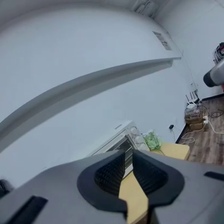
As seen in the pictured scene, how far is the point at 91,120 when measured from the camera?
81.4cm

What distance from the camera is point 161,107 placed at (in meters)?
1.148

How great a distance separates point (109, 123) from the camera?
866mm

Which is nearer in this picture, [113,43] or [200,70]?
[113,43]

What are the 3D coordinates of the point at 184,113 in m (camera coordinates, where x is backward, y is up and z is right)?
(-1.391, -0.044, 1.584)

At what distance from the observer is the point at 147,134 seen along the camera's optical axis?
1.844 ft

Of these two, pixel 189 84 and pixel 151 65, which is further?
pixel 189 84

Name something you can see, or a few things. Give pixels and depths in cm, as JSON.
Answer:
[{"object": "toaster oven", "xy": [117, 143], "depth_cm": 38.9}]

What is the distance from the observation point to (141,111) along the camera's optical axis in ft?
3.324

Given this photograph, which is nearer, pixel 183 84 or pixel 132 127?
pixel 132 127

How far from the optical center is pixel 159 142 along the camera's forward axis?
489 mm

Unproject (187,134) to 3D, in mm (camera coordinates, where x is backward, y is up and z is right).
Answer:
(-1143, -462, 1418)

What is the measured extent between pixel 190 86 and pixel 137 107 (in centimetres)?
208.5

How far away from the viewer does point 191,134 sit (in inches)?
42.20

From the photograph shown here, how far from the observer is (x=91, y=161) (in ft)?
0.269

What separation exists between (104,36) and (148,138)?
3.979 ft

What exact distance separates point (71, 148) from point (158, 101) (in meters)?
1.277

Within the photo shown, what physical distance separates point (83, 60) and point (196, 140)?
1.933 m
